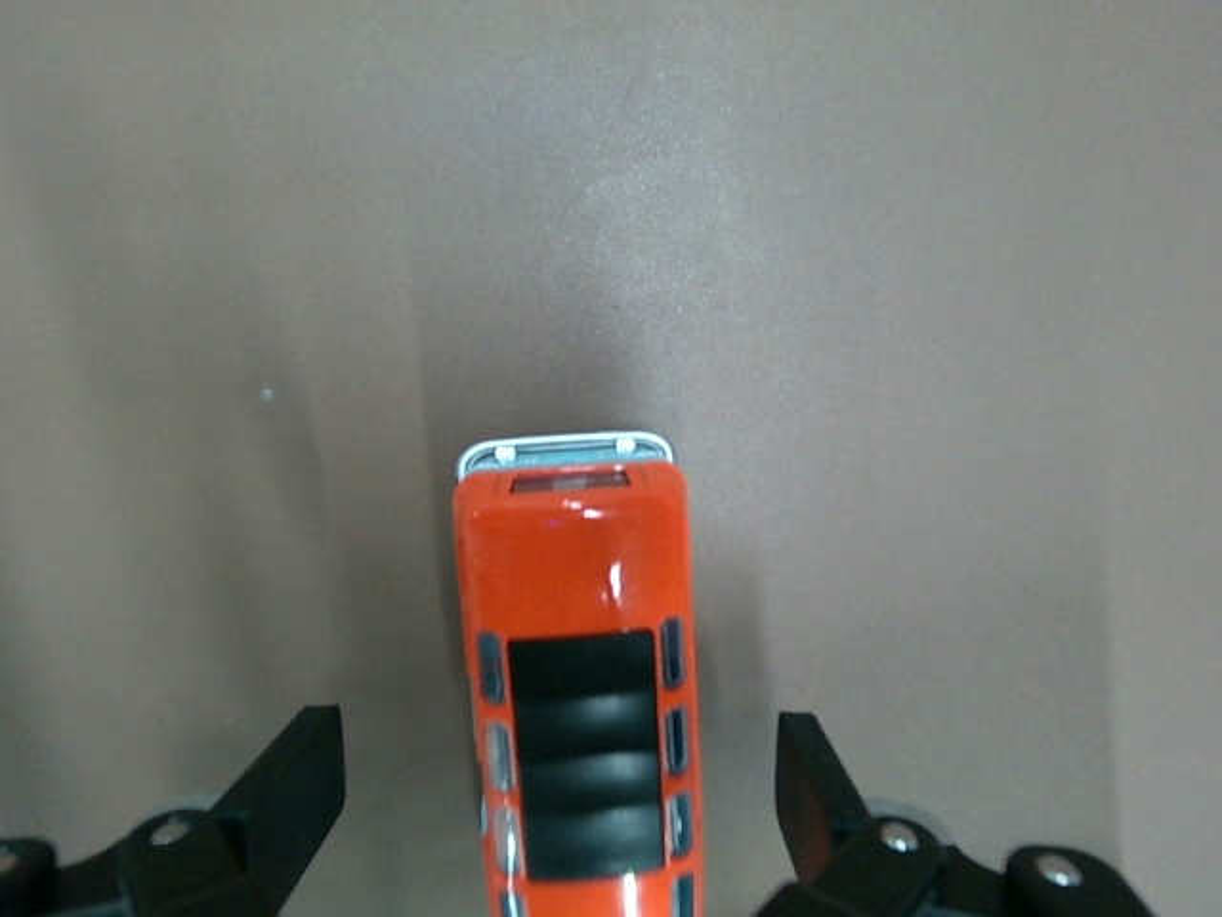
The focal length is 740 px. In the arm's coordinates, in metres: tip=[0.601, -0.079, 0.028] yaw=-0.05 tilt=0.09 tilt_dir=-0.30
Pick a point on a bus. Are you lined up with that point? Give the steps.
Bus: at (579, 709)
Going straight down, the gripper lands at: (567, 730)
Gap right in the picture ≈ 0.002 m
Gap up in the picture ≈ 0.015 m
Picture right, in the arm's axes = (cos(yaw), sin(yaw)) = (cos(-0.05), sin(-0.05)) = (0.999, -0.050)
Picture up, in the arm's axes = (-sin(yaw), cos(yaw)) = (0.050, 0.999)
Move = gap right × picture right + gap up × picture up = 0.002 × (0.999, -0.050) + 0.015 × (0.050, 0.999) = (0.003, 0.015) m
New position = tip + move = (0.601, -0.079) + (0.003, 0.015) = (0.604, -0.064) m
Length of the move = √(0.003² + 0.015²) = 0.015 m
Lined up (within 0.02 m)? 0.015 < 0.02, so yes
